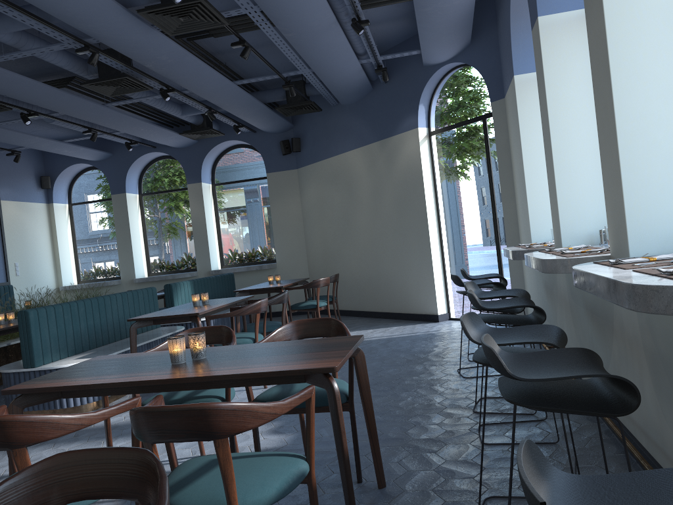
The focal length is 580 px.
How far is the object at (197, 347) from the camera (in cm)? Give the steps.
Edges: (196, 332), (199, 359)
Actual span ≈ 12.6 cm
Span in the image = √((199 - 196)² + (359 - 332)²) = 27 px
Distance from the camera = focal length × actual span / span in the image = 580 × 12.6 / 27 = 270.7 cm
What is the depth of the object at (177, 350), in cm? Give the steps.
Edges: (175, 335), (178, 364)
Actual span ≈ 12.9 cm
Span in the image = √((178 - 175)² + (364 - 335)²) = 29 px
Distance from the camera = focal length × actual span / span in the image = 580 × 12.9 / 29 = 258.0 cm
